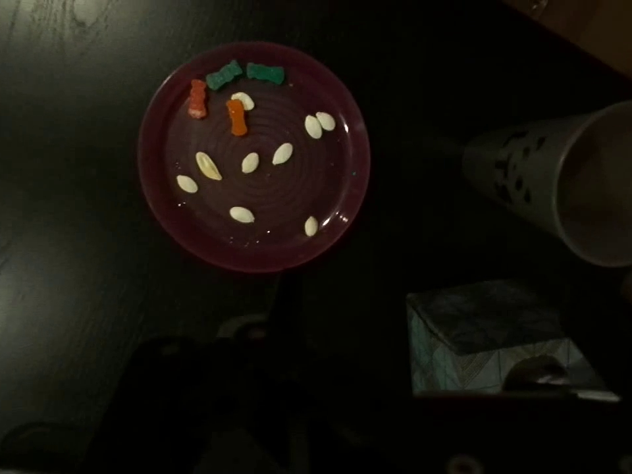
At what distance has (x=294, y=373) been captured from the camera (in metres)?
0.092

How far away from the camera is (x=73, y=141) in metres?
0.407

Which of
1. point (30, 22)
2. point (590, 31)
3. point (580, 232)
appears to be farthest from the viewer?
point (590, 31)

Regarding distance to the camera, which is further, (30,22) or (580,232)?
(30,22)

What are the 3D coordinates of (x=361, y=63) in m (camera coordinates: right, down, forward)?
(0.039, -0.149, 0.414)

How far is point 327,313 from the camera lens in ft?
1.510

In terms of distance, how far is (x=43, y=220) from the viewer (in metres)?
0.416

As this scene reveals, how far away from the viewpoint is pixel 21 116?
0.399m

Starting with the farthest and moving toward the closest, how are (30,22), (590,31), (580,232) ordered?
1. (590,31)
2. (30,22)
3. (580,232)

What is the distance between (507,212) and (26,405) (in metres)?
0.478

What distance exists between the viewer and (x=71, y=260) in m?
0.425

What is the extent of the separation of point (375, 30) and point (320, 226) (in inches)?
6.87

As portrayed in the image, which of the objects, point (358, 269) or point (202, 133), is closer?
point (202, 133)

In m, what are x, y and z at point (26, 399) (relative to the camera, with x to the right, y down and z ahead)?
(-0.257, 0.146, 0.446)

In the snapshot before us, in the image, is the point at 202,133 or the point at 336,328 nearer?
the point at 202,133

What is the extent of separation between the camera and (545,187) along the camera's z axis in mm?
286

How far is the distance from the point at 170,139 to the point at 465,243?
0.931 feet

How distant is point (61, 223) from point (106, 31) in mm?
160

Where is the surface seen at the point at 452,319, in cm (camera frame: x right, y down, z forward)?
(11.4, 6.9, 39.6)

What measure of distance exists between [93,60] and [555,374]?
0.433m

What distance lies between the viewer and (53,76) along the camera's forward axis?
0.395 metres

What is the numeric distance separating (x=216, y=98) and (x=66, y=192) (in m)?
0.148

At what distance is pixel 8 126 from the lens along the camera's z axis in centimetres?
40.0
